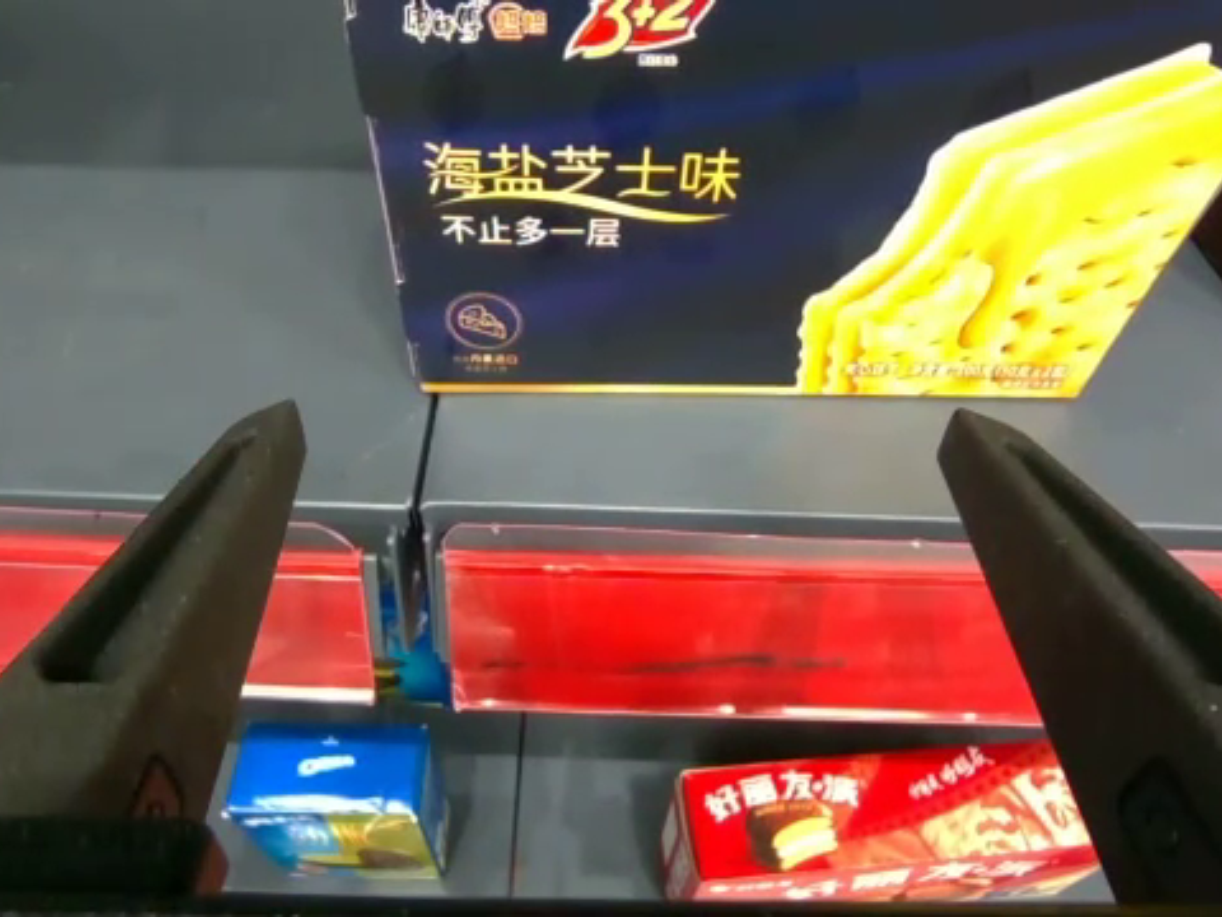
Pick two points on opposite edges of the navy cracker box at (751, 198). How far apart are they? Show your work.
Actual size: about 16.1 cm
Opposite edges: (385, 198), (1207, 198)
Size in the image = 1207 - 385 = 822 px
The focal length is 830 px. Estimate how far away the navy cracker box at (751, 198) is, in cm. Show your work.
Depth = focal length * actual size / size in the image = 830 * 16.1 / 822 = 16.3 cm
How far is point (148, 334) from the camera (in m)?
0.219
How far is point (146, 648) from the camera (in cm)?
7.9
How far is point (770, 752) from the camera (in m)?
0.514
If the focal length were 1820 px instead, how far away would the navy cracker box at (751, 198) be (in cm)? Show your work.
Depth = focal length * actual size / size in the image = 1820 * 16.1 / 822 = 35.6 cm
